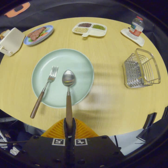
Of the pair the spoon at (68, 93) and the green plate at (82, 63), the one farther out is the green plate.
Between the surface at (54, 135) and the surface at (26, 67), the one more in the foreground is the surface at (54, 135).
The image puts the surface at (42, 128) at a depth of 198 millimeters.
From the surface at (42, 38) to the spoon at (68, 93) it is 330 millimeters.
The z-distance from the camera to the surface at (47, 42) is 277 millimeters.
